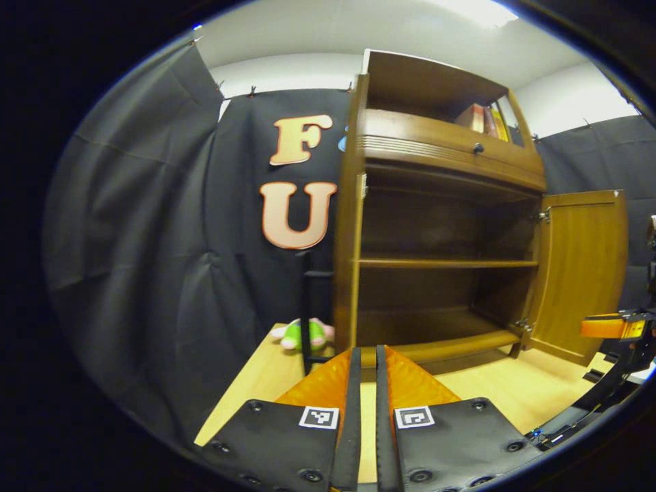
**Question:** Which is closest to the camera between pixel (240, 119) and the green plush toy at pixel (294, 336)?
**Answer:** the green plush toy at pixel (294, 336)

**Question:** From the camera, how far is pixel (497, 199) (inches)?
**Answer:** 21.4 inches

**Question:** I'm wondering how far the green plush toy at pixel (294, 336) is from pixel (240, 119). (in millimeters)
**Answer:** 1146 millimeters

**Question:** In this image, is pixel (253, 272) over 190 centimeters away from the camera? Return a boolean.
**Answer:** false

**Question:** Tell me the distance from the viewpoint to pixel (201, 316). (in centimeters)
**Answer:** 77.2 centimeters

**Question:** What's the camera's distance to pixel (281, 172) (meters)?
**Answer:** 0.901 meters

